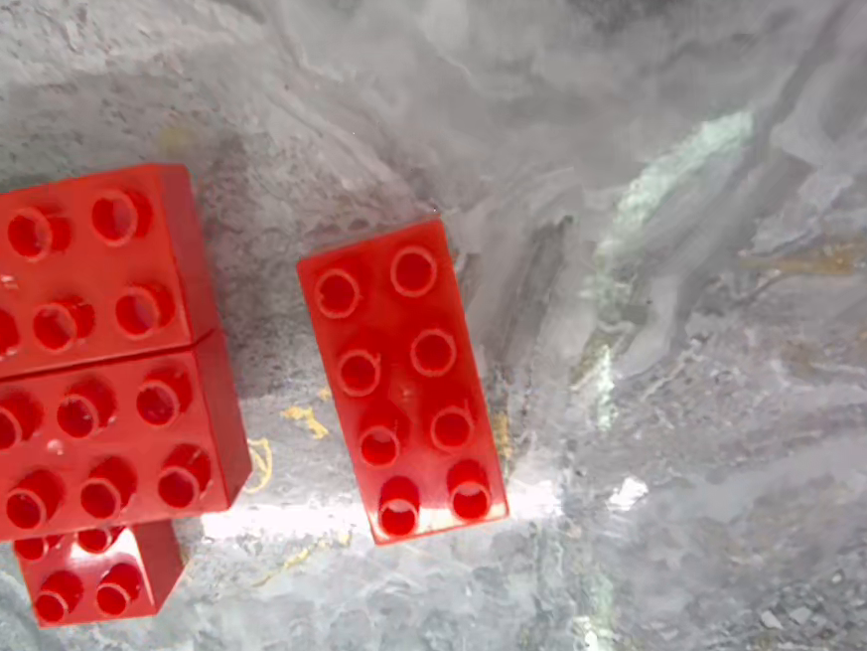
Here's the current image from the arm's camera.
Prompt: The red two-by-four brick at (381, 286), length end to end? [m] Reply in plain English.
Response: 0.062m end to end.

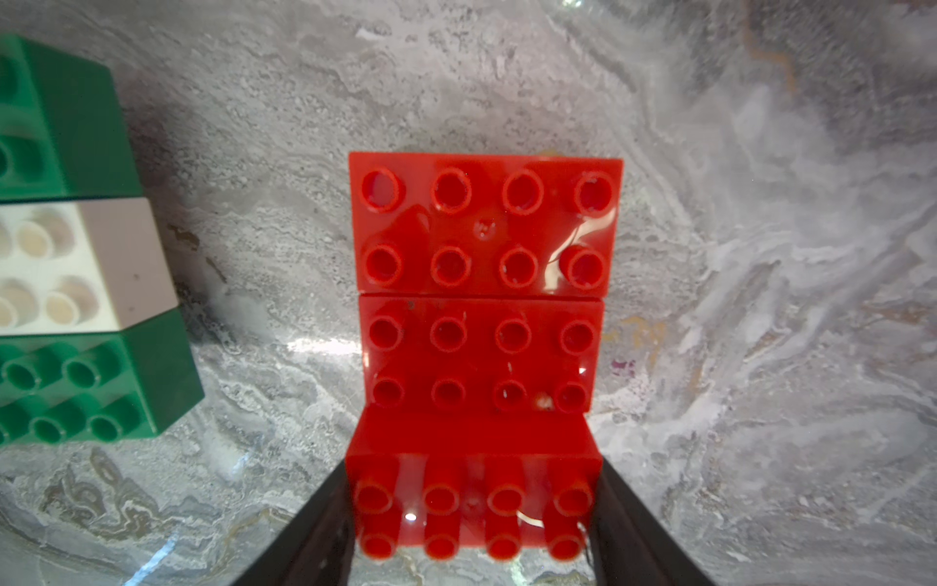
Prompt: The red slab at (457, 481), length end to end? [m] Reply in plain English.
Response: 0.060m end to end.

